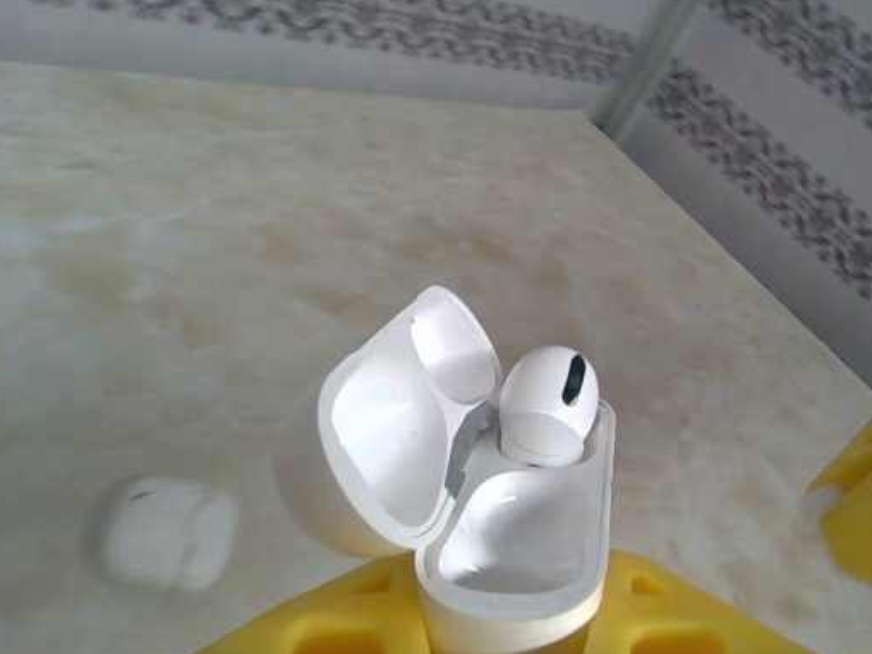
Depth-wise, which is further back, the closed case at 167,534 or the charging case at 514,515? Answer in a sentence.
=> The closed case is the more distant one.
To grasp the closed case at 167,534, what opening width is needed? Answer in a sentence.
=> I'd put it at 47 mm.
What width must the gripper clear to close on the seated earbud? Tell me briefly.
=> 15 mm wide.
